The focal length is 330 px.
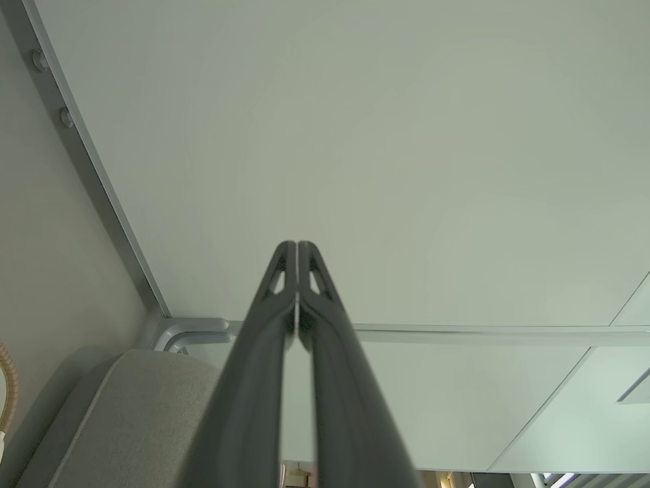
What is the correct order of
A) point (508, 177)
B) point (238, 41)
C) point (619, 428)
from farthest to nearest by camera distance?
point (619, 428) → point (508, 177) → point (238, 41)

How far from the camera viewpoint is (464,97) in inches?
19.89

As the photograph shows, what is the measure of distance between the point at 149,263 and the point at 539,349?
0.962m

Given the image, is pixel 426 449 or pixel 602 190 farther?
pixel 426 449

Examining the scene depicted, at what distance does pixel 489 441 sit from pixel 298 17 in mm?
1378

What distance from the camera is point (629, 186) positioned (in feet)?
1.940

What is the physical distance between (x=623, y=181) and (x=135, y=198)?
878 millimetres

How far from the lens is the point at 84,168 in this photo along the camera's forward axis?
626 mm

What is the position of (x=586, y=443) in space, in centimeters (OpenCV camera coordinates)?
(86.4, 66.2, 116.0)

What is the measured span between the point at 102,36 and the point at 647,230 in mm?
991

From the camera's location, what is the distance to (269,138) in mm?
547

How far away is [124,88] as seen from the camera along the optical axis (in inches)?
19.21

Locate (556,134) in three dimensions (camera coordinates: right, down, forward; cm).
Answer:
(36.0, -17.1, 53.9)

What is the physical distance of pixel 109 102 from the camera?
1.642 feet

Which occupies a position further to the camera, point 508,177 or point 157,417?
point 508,177

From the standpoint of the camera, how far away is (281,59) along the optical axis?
0.471 metres

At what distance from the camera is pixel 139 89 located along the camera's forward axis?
490 millimetres

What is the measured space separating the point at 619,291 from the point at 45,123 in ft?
3.931

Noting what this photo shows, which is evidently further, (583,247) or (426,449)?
(426,449)

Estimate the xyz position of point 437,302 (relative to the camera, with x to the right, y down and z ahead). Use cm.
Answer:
(25.5, 13.3, 79.1)

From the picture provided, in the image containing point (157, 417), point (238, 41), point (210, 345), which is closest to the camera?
point (238, 41)

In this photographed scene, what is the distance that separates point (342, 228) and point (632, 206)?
508 mm

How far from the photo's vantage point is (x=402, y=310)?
815 mm
